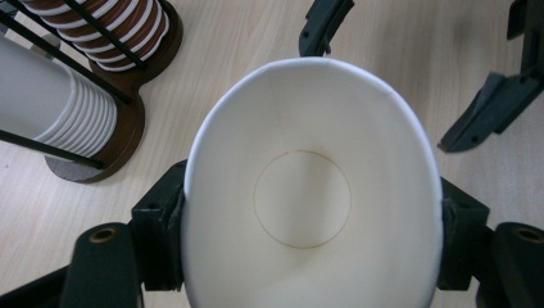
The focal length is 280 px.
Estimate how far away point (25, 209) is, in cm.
26.7
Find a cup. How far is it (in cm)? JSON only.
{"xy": [308, 193], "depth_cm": 11.5}
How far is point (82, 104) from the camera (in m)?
0.222
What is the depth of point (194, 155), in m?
0.077
